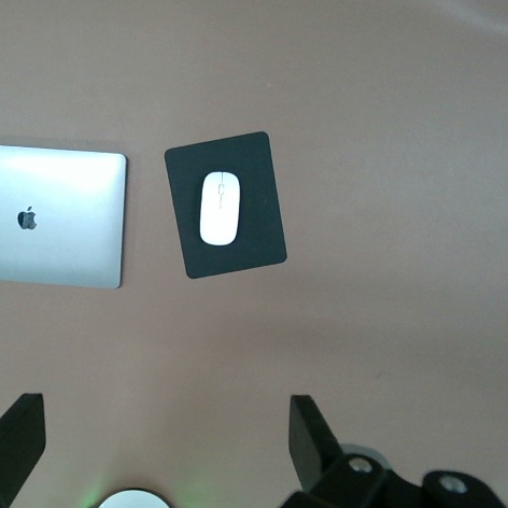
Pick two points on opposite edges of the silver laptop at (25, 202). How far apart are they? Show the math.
True span ≈ 21.0 cm
Edge pixels: (20, 281), (29, 147)
Apparent span = √((29 - 20)² + (281 - 147)²) = 134 px
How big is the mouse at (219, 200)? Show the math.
True span ≈ 11.2 cm
Edge pixels: (217, 244), (222, 171)
Apparent span = √((222 - 217)² + (244 - 171)²) = 73 px
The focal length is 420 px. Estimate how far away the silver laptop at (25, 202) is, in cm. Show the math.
Depth = focal length · true span / apparent span = 420 · 21.0 / 134 = 65.8 cm
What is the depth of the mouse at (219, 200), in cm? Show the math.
Depth = focal length · true span / apparent span = 420 · 11.2 / 73 = 64.4 cm
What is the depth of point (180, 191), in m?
0.66
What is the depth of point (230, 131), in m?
0.65
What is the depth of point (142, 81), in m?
0.63
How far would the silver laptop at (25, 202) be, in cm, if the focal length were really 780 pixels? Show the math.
Depth = focal length · true span / apparent span = 780 · 21.0 / 134 = 122.2 cm
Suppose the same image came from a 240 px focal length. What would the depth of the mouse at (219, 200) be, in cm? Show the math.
Depth = focal length · true span / apparent span = 240 · 11.2 / 73 = 36.8 cm
